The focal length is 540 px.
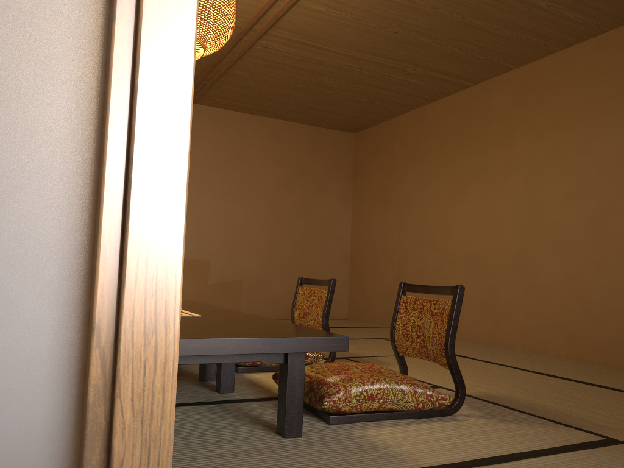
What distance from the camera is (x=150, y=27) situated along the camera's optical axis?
0.23m

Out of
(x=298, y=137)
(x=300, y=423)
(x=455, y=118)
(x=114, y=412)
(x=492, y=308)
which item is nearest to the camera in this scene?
(x=114, y=412)

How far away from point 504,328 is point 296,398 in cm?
343

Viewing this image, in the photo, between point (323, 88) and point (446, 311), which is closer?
point (446, 311)

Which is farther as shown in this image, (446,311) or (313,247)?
(313,247)

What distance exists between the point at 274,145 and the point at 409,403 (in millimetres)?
5047

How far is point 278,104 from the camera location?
6.19 metres

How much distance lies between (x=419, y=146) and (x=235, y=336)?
4.78 metres

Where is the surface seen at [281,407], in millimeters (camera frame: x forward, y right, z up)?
(1873, -105, -564)

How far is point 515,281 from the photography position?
4722mm

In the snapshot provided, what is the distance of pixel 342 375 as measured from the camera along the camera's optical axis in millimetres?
2191

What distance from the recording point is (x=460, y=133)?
17.9 feet

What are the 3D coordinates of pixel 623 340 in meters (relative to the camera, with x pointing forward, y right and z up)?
(3.83, 2.21, -0.68)

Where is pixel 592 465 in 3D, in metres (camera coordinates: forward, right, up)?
(1.70, 0.88, -0.69)

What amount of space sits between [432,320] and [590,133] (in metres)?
2.65

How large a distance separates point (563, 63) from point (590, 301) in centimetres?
195

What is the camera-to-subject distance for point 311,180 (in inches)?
275

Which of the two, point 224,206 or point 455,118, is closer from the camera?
point 455,118

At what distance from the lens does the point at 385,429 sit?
200cm

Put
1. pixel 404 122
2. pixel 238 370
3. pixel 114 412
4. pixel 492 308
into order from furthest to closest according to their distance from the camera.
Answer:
pixel 404 122
pixel 492 308
pixel 238 370
pixel 114 412

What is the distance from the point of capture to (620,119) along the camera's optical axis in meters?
3.96

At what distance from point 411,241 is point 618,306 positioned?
8.12 ft

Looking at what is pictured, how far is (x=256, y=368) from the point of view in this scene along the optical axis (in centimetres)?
304
